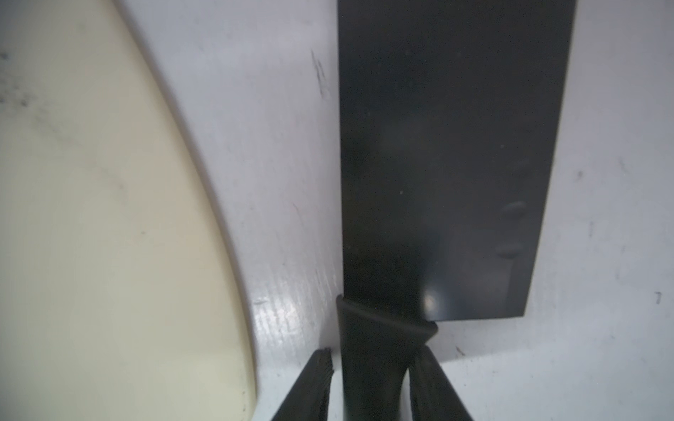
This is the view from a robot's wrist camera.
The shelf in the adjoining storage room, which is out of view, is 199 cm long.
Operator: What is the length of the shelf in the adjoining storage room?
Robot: The shelf in the adjoining storage room is 199 cm long.
Operator: What's the depth of point (151, 332) in this frame? A rough figure will do.
Robot: approximately 4 inches
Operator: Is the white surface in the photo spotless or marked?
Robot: The white surface is marked with small scuffs and specks.
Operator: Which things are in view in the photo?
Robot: In view are a flat black object with a straight-edged panel and a handle-like part, a cream object with a curved edge, dark gripper fingers and a white surface.
Operator: Could you work out the distance between the spot at (448, 163) and point (174, 214)? A rough figure will do.
Robot: approximately 4 inches
Operator: From the camera, how far is the spot at (448, 163)? A rough figure will do.
Robot: approximately 3 inches
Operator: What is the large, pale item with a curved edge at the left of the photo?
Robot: A cream-coloured, rounded, flat-looking object
